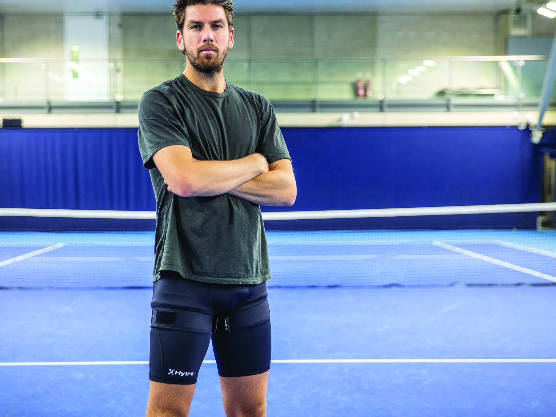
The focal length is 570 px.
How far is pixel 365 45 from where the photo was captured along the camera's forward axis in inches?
686

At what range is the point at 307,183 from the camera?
561 inches

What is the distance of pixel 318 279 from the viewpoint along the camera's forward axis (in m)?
7.62

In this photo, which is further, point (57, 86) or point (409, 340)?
point (57, 86)

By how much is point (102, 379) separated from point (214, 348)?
92.0 inches

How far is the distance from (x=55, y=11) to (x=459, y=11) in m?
12.3

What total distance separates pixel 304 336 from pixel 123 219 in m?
10.4

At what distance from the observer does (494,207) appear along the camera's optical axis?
23.1 ft

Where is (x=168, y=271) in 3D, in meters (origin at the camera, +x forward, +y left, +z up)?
(1.64, 0.32, -0.18)

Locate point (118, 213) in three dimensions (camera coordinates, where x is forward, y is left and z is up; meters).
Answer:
(6.94, 1.97, -0.06)

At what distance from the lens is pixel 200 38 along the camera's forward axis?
1658 mm

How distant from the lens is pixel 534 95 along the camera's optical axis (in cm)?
1444

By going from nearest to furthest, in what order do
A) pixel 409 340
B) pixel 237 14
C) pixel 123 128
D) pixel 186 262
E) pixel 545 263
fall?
1. pixel 186 262
2. pixel 409 340
3. pixel 545 263
4. pixel 123 128
5. pixel 237 14

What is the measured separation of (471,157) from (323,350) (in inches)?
437

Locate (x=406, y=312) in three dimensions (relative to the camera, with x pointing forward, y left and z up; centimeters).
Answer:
(572, -129, -104)

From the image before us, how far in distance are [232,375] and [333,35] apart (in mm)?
16723

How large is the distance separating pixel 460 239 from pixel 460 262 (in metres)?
3.53

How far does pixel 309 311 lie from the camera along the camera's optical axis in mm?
5737

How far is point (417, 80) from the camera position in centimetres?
1451

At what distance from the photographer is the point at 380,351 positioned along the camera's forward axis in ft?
14.6

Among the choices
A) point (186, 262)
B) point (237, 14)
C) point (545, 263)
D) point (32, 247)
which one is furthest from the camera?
point (237, 14)

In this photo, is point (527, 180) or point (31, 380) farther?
point (527, 180)

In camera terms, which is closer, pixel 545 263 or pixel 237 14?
pixel 545 263
